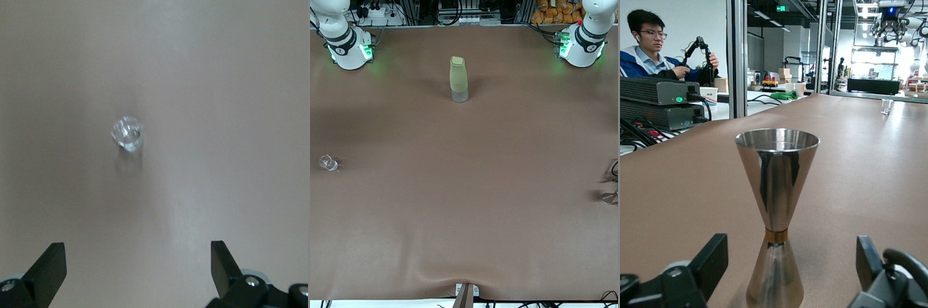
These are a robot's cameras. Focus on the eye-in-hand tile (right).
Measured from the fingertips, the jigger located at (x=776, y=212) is 36 mm away.
